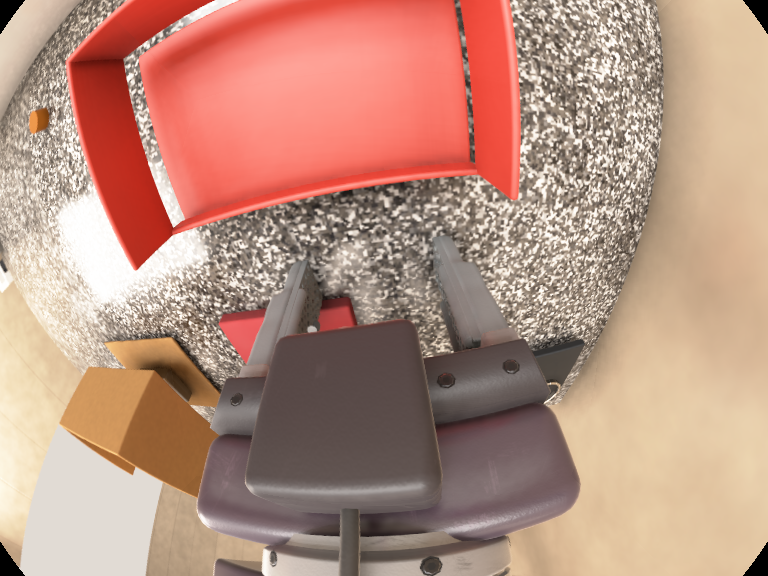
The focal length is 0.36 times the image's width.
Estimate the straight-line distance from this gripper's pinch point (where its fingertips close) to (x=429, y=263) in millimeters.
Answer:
32

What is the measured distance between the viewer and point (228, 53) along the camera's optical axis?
75 mm

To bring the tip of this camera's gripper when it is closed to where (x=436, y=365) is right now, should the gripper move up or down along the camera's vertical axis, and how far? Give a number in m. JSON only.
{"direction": "down", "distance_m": 0.032}

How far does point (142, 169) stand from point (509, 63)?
14.7cm

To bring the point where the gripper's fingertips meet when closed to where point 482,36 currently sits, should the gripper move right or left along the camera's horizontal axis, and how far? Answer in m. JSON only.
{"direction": "right", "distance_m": 0.037}

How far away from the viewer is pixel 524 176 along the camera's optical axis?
0.415 ft

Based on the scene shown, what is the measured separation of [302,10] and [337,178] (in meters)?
0.08

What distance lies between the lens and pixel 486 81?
0.225ft

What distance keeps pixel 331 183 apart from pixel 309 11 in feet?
0.26

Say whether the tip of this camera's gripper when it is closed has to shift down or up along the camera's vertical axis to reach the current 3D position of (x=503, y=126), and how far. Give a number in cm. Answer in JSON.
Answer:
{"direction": "up", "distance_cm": 3.7}

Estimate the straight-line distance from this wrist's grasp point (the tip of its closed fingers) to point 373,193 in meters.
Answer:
0.04

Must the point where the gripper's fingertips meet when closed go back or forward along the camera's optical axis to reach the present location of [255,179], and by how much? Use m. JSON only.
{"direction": "back", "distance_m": 0.045}

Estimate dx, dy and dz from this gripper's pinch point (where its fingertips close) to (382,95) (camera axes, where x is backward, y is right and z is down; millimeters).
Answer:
(63, 5, -68)

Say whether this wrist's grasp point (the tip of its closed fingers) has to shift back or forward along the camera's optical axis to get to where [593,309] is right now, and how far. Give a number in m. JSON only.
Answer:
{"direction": "forward", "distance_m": 0.034}

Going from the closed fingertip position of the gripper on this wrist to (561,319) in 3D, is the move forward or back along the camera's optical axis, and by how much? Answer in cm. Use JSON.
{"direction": "forward", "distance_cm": 3.7}

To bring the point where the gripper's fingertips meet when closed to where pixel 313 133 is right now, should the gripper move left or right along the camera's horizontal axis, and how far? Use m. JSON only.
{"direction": "left", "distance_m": 0.024}

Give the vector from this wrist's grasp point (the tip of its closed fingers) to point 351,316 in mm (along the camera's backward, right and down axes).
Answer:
(-8, -14, 28)

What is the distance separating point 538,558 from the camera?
27.1 centimetres

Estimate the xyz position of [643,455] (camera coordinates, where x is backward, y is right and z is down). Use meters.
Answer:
(-0.132, 0.226, 0.146)

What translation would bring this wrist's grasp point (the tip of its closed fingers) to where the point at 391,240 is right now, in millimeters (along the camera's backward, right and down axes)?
(10, 10, -14)
